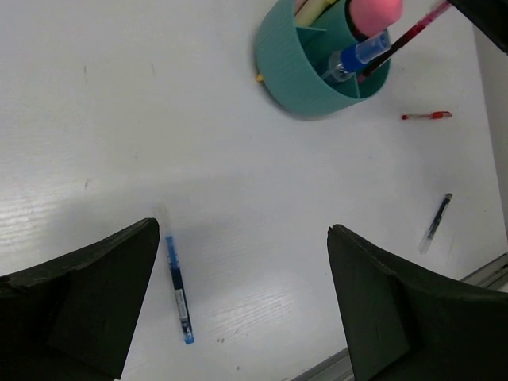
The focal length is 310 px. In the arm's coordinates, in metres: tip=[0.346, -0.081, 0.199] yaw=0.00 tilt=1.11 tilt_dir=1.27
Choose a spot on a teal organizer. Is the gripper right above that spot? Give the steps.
Teal organizer: at (288, 48)
Going straight down, the gripper lands at: (152, 232)
Error right in the picture ≈ 0.104 m
Error up in the picture ≈ 0.187 m
Picture right, in the arm's axes = (cos(yaw), sin(yaw)) = (cos(0.00), sin(0.00)) = (1.000, 0.000)
Picture up, in the arm's axes = (-sin(yaw), cos(yaw)) = (0.000, 1.000)
Move = error right × picture right + error up × picture up = 0.104 × (1.000, 0.000) + 0.187 × (0.000, 1.000) = (0.104, 0.187) m
Goal = tip + move = (0.346, -0.081) + (0.104, 0.187) = (0.450, 0.106) m
Distance to move = √(0.104² + 0.187²) = 0.214 m
Lined up (within 0.02 m)? 0.214 ≥ 0.02, so no
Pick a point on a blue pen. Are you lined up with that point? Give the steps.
Blue pen: at (184, 307)
Going straight down, the gripper lands at: (152, 232)
Error right in the picture ≈ 0.035 m
Error up in the picture ≈ -0.075 m
Picture right, in the arm's axes = (cos(yaw), sin(yaw)) = (cos(0.00), sin(0.00)) = (1.000, 0.000)
Picture up, in the arm's axes = (-sin(yaw), cos(yaw)) = (0.000, 1.000)
Move = error right × picture right + error up × picture up = 0.035 × (1.000, 0.000) + (-0.075) × (0.000, 1.000) = (0.035, -0.075) m
Goal = tip + move = (0.346, -0.081) + (0.035, -0.075) = (0.381, -0.156) m
Distance to move = √(0.035² + (-0.075)²) = 0.083 m
Lined up (within 0.02 m)? 0.083 ≥ 0.02, so no
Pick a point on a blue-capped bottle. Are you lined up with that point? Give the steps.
Blue-capped bottle: at (348, 61)
Going straight down, the gripper lands at: (152, 232)
Error right in the picture ≈ 0.140 m
Error up in the picture ≈ 0.160 m
Picture right, in the arm's axes = (cos(yaw), sin(yaw)) = (cos(0.00), sin(0.00)) = (1.000, 0.000)
Picture up, in the arm's axes = (-sin(yaw), cos(yaw)) = (0.000, 1.000)
Move = error right × picture right + error up × picture up = 0.140 × (1.000, 0.000) + 0.160 × (0.000, 1.000) = (0.140, 0.160) m
Goal = tip + move = (0.346, -0.081) + (0.140, 0.160) = (0.486, 0.079) m
Distance to move = √(0.140² + 0.160²) = 0.213 m
Lined up (within 0.02 m)? 0.213 ≥ 0.02, so no
